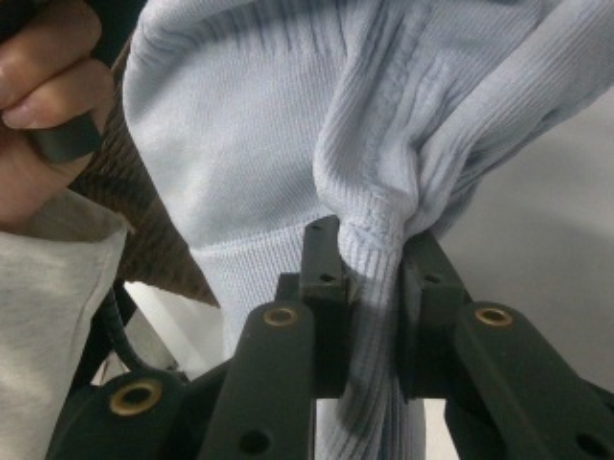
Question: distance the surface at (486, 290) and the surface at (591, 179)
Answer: It's about 0.080 metres.

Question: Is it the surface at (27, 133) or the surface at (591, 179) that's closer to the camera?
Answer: The surface at (27, 133) is nearer the lens.

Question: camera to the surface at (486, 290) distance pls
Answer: 0.230 metres.

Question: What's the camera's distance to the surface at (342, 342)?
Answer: I'd say 0.080 metres.

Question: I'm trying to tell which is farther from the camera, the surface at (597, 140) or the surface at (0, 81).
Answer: The surface at (597, 140), I'd say.

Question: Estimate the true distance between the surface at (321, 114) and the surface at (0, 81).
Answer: Close to 0.113 metres.

